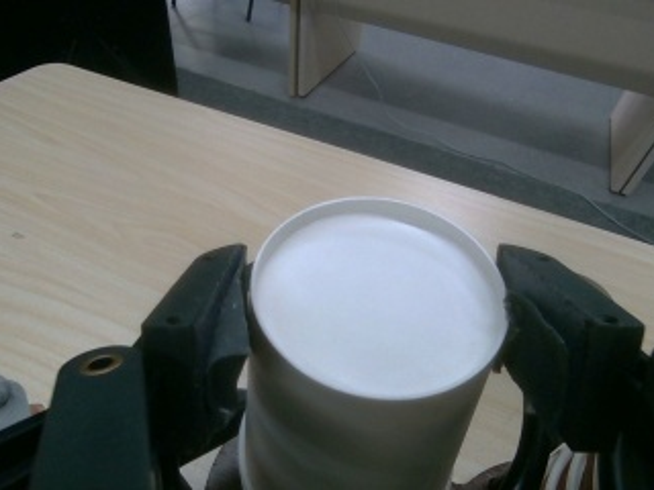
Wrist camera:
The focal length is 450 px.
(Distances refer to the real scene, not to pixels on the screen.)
How far are pixel <434, 278> and pixel <184, 323> from each other?

Approximately 5.3 cm.

What's the range from the camera to pixel <191, 94>?

171.5 cm or so.

Measure how far pixel <524, 182> and pixel <552, 356> are from each other.

155.8 cm

What's the length of the vector from pixel <191, 94> to pixel <591, 188>?

Roughly 148.7 cm.

